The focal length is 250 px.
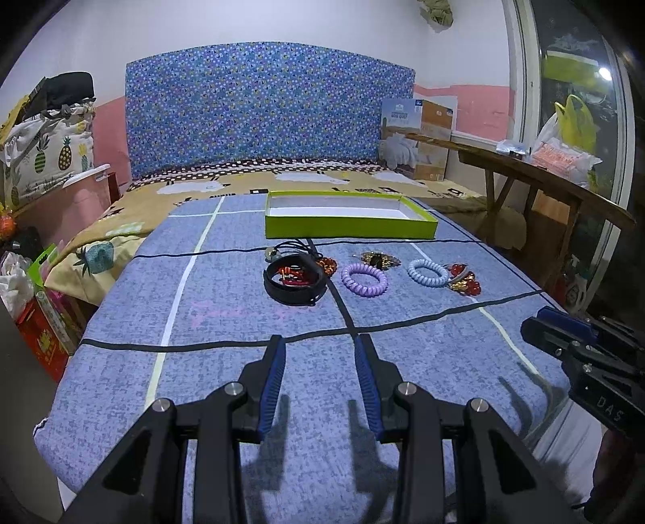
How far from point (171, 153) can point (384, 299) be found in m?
1.542

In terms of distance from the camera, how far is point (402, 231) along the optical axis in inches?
14.65

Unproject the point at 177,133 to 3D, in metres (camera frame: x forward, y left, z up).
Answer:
(1.118, 0.846, 0.859)

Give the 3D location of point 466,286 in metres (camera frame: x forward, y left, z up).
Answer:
(0.252, -0.172, -0.011)

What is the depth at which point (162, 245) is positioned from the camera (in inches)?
12.35

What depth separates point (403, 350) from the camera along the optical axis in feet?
0.601

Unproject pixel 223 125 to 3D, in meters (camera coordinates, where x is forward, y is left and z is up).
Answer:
(1.198, 0.569, 0.906)

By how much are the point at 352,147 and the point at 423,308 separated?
5.232 feet

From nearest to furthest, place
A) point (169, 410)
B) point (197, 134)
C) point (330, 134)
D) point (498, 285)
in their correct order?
point (169, 410), point (498, 285), point (197, 134), point (330, 134)

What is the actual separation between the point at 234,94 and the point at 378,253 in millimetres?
1445

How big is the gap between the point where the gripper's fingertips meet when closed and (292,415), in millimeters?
52

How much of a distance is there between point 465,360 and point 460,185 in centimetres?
155.5

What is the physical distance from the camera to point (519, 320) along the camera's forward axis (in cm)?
21.5

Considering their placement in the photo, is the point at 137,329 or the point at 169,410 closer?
the point at 169,410

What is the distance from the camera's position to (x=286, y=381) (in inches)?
6.10

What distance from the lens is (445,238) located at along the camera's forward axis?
395mm

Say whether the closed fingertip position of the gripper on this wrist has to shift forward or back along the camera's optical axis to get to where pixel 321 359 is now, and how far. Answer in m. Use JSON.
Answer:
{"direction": "forward", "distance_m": 0.043}

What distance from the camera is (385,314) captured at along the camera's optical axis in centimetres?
22.1

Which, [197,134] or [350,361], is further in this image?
[197,134]

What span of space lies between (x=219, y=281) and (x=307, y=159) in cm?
145.0

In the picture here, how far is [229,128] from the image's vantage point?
122.1 cm

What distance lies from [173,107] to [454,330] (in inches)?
65.24

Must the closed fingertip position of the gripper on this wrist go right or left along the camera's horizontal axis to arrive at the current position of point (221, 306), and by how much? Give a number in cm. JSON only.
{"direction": "left", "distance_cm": 9.0}

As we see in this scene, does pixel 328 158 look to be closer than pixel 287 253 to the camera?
No

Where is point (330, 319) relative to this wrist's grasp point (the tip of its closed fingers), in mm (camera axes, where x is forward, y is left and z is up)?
(79, -10, -2)

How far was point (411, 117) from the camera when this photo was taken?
46.28 inches

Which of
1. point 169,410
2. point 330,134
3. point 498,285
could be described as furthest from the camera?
point 330,134
